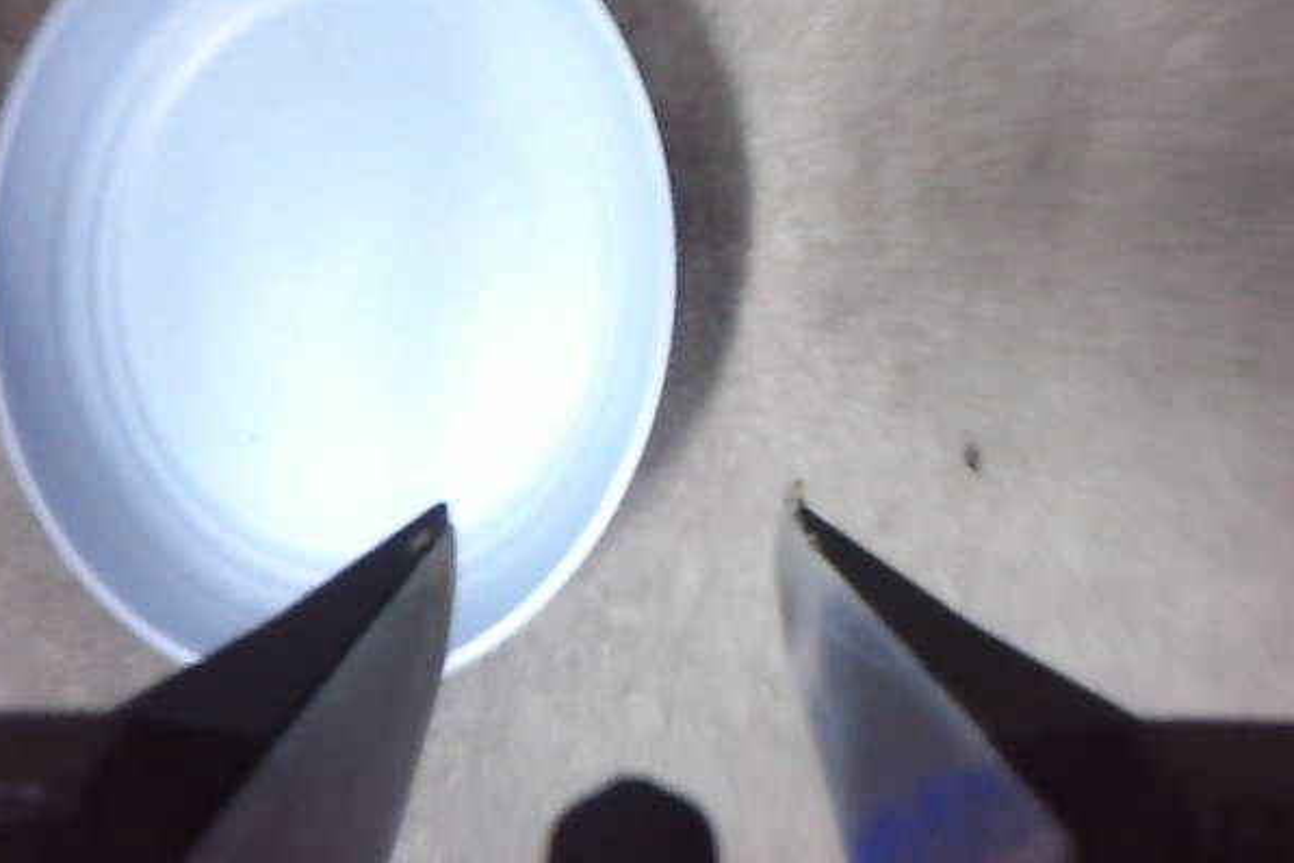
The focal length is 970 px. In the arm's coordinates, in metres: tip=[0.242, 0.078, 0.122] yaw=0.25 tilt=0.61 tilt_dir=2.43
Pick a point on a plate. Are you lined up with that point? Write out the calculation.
Plate: pixel (317, 233)
Going straight down, the gripper lands at: (789, 527)
Gap right in the image ≈ -0.126 m
Gap up in the image ≈ 0.073 m
Image right, in the arm's axes = (cos(yaw), sin(yaw)) = (cos(0.25), sin(0.25)) = (0.969, 0.247)
Image up, in the arm's axes = (-sin(yaw), cos(yaw)) = (-0.247, 0.969)
Move = gap right · image right + gap up · image up = -0.126 · (0.969, 0.247) + 0.073 · (-0.247, 0.969) = (-0.140, 0.040) m
Goal = tip + move = (0.242, 0.078) + (-0.140, 0.040) = (0.102, 0.118) m
Length of the move = √((-0.140)² + 0.040²) = 0.146 m
Lined up (within 0.02 m)? 0.146 ≥ 0.02, so no
